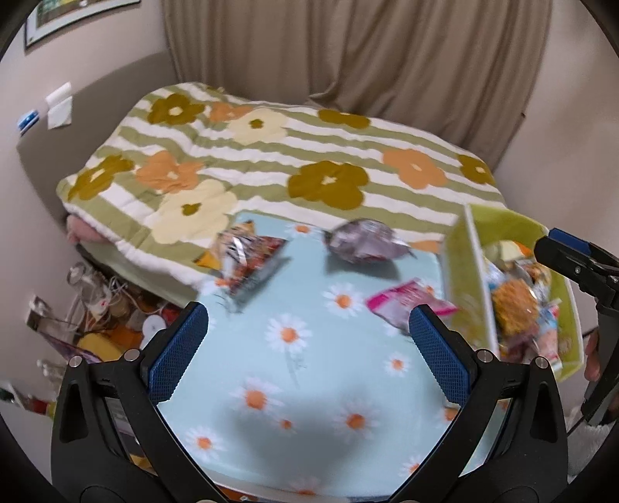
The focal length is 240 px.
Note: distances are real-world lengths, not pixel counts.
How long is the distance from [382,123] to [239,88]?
3.174 feet

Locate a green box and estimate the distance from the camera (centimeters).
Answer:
[464, 247], 31.8 centimeters

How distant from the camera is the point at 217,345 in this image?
29.5cm

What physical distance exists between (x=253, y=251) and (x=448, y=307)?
0.979 feet

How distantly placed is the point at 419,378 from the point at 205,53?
177.9 centimetres

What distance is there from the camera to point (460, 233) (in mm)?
336

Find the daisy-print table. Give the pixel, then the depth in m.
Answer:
(309, 387), 0.274 m

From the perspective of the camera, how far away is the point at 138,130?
2.600 ft

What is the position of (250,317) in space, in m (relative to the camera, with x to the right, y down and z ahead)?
(-0.089, 0.116, 0.328)

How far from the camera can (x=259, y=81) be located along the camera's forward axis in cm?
124.8

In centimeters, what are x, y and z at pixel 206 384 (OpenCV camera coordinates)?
(-14.3, 20.0, 25.7)

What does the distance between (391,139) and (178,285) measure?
3.457 ft

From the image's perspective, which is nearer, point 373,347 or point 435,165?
point 373,347

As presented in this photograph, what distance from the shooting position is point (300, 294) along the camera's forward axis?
0.360m

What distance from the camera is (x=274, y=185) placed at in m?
0.757

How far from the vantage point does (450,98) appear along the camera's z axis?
104.2cm

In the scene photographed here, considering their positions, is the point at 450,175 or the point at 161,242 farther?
the point at 450,175

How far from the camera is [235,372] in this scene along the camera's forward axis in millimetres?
276

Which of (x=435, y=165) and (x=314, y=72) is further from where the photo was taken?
(x=314, y=72)
